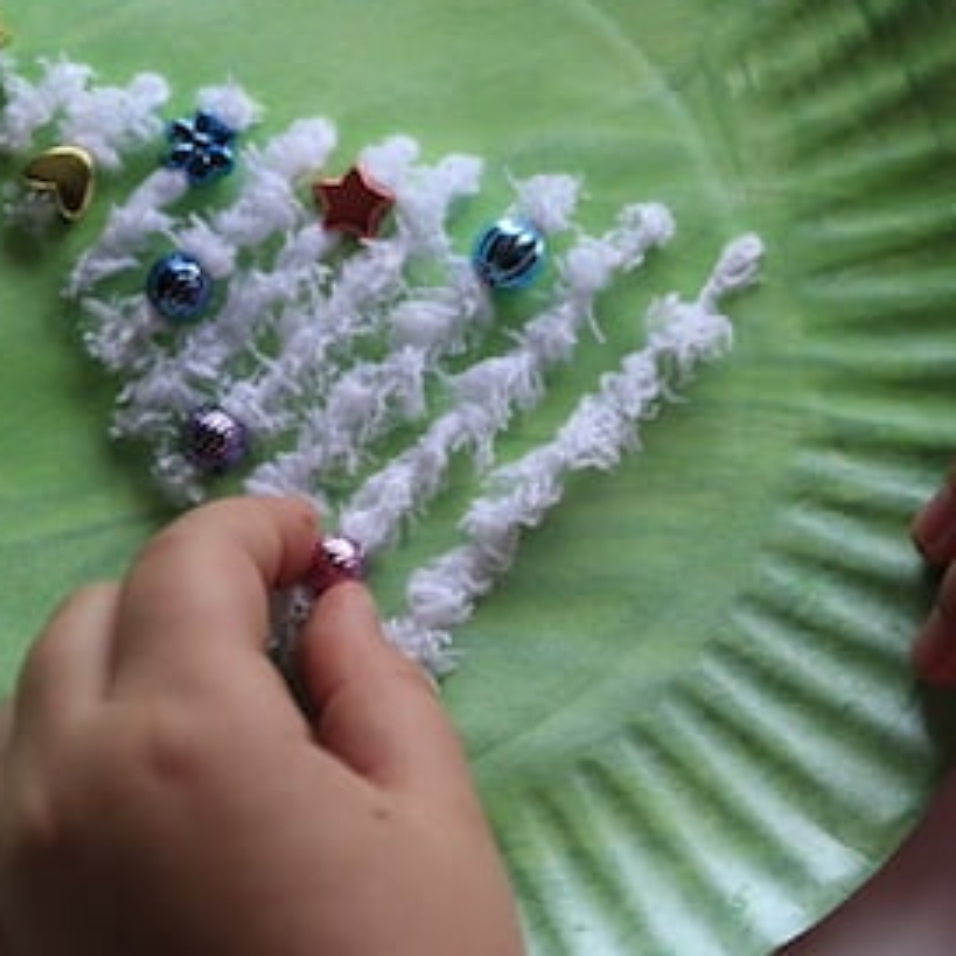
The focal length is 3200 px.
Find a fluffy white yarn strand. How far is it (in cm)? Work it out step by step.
Position in the image: (565, 456)
Opposite edges: (400, 646), (761, 243)
Apparent size = √((761 − 400)² + (646 − 243)²) = 541 px
Actual size ≈ 7.7 cm
Depth = focal length × actual size ÷ apparent size = 3200 × 7.7 ÷ 541 = 45.5 cm
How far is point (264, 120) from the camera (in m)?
0.469
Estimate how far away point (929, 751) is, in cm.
44.3
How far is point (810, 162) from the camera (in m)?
0.469
